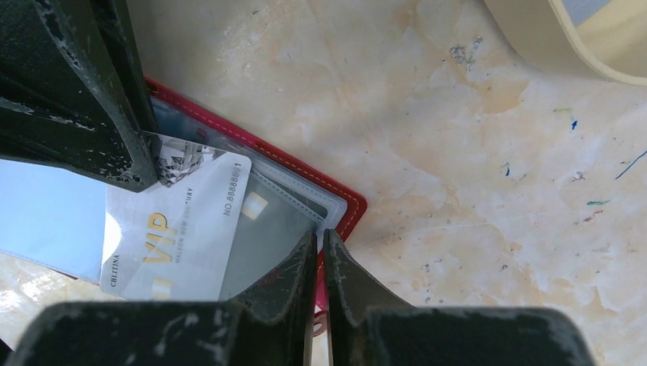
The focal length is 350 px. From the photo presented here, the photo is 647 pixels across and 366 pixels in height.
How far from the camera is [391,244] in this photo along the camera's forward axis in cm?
16.9

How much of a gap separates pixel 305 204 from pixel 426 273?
76 millimetres

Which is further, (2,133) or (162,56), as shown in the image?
(162,56)

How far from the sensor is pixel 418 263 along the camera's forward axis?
0.174 m

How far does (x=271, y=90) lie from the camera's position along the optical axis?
142 mm

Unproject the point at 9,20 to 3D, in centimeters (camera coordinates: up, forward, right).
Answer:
(3.3, 7.1, -6.4)

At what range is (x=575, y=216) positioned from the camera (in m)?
0.167

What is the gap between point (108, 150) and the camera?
4.20 inches

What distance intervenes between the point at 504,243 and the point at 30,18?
19.1cm

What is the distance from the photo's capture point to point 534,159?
0.513 feet

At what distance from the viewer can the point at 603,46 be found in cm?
13.9

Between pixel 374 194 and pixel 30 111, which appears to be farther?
pixel 374 194

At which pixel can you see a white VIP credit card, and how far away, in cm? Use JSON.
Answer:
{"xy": [178, 234], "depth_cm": 14.7}

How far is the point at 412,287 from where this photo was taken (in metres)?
0.179

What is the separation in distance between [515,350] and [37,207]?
185mm

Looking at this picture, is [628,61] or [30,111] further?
[628,61]

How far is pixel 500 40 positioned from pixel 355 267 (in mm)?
110

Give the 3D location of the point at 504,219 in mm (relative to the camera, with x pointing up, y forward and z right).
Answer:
(-18, 167, 89)
